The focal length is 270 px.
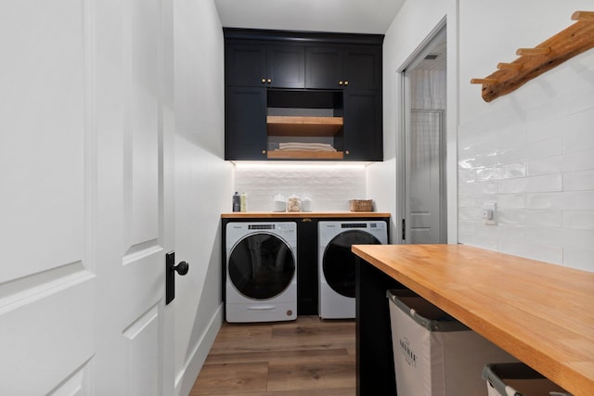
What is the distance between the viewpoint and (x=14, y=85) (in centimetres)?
38

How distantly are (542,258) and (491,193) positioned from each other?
0.38 m

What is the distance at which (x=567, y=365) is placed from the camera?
39 cm

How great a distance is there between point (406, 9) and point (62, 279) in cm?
288

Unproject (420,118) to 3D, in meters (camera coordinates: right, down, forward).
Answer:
(1.27, -0.82, 2.79)

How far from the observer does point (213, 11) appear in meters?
2.34

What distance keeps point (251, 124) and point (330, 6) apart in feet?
4.20

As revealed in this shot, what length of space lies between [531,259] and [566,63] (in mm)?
771

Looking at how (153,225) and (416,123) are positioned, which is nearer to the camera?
(153,225)

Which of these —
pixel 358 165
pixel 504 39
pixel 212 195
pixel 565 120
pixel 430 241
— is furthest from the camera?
pixel 358 165

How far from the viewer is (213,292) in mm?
2277

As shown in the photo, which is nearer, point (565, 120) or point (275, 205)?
point (565, 120)

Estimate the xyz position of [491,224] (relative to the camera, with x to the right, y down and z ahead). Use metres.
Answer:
(0.98, 0.14, 1.37)

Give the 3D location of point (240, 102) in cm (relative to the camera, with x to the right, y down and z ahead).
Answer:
(-58, -99, 281)

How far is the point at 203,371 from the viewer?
5.90 ft

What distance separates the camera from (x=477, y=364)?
926 millimetres

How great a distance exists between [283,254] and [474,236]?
1547mm

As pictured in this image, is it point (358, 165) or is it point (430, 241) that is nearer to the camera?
point (430, 241)

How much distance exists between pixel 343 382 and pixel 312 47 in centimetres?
296

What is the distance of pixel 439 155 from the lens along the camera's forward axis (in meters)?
2.77

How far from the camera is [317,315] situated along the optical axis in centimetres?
266

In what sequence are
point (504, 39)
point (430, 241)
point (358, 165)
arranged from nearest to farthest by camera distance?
point (504, 39)
point (430, 241)
point (358, 165)

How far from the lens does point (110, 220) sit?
59 centimetres
